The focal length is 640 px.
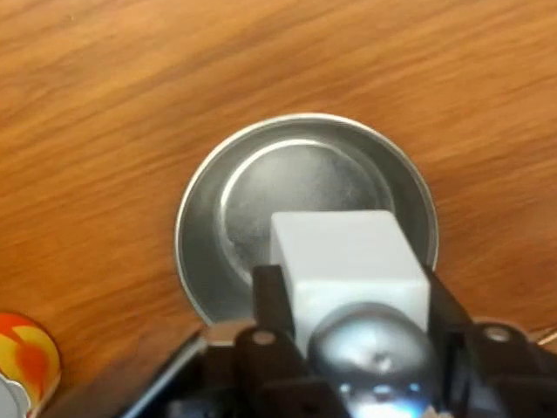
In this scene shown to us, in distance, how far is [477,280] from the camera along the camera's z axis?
1.131 feet

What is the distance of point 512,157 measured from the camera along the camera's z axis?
1.079 feet

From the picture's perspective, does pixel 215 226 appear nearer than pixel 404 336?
No

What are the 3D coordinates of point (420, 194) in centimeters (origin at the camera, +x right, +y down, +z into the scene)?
(6.1, -0.6, 28.3)

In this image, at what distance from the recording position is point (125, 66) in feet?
1.054

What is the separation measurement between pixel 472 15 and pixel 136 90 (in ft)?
0.544

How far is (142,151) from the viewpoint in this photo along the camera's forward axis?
1.088 feet

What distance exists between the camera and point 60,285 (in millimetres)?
351

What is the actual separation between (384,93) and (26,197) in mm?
196

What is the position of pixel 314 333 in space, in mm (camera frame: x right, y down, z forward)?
(8, 28, 142)

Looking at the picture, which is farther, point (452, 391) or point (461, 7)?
point (461, 7)

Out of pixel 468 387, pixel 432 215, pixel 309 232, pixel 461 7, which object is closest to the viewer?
pixel 468 387

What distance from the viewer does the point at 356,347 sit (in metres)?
0.135

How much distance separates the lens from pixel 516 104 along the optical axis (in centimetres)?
32.2

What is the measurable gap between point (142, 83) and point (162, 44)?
0.022 metres

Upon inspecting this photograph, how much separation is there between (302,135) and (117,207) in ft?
0.351

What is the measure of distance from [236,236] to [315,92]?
8.4cm

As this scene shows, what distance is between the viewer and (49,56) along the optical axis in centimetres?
32.1

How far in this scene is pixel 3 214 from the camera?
342 millimetres

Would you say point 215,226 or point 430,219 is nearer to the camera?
point 430,219

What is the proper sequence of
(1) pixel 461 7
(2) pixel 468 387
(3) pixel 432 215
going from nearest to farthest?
(2) pixel 468 387 → (3) pixel 432 215 → (1) pixel 461 7

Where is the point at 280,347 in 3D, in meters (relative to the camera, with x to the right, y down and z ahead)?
(0.000, 0.026, 0.120)

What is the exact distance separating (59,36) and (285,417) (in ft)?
0.907
